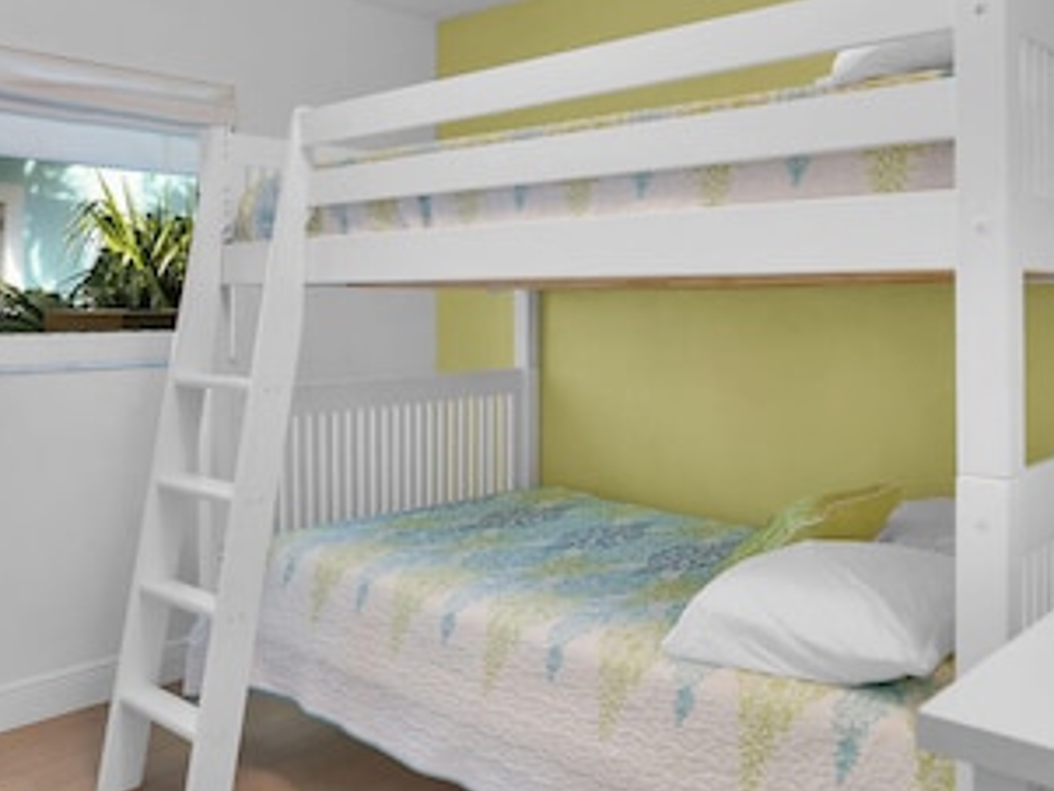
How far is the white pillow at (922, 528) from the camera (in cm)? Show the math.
Endpoints: (878, 535), (957, 535)
Actual size ≈ 17.4 cm
Size in pixels = 957 - 878 = 79 px
Focal length ≈ 1050 px
Depth = focal length × actual size / size in pixels = 1050 × 17.4 / 79 = 231.3 cm
